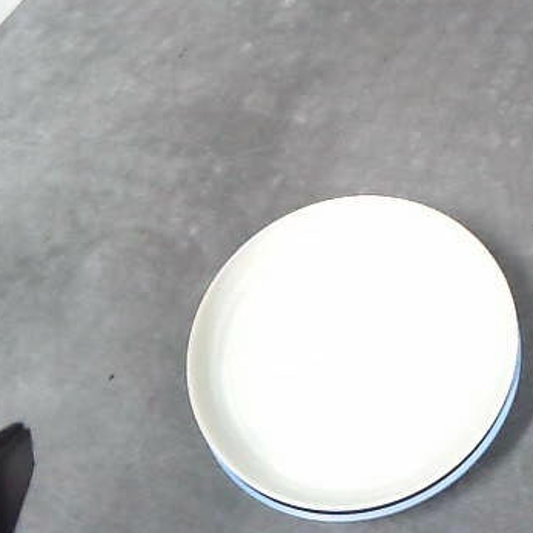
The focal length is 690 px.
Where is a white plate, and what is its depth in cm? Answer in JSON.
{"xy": [352, 347], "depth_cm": 43.8}
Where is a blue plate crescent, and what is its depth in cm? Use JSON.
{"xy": [490, 436], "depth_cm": 36.5}
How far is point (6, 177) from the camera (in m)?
0.70
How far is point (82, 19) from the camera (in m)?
0.83
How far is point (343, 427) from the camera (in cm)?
41.1
